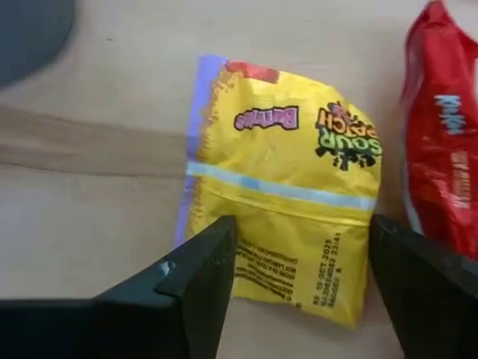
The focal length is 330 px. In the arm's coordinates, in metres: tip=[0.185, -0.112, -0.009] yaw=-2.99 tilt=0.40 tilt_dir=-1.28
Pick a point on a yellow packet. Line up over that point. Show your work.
Yellow packet: at (286, 184)
Spot straight below the gripper: (311, 233)
Error right in the picture ≈ -0.008 m
Error up in the picture ≈ 0.015 m
Picture right, in the arm's axes = (cos(yaw), sin(yaw)) = (cos(-2.99), sin(-2.99)) = (-0.989, -0.151)
Picture up, in the arm's axes = (-sin(yaw), cos(yaw)) = (0.151, -0.989)
Move = error right × picture right + error up × picture up = -0.008 × (-0.989, -0.151) + 0.015 × (0.151, -0.989) = (0.010, -0.014) m
Target = tip + move = (0.185, -0.112) + (0.010, -0.014) = (0.195, -0.126) m
Length of the move = √(0.010² + (-0.014)²) = 0.017 m
Already lined up (within 0.02 m)? 0.017 < 0.02, so yes
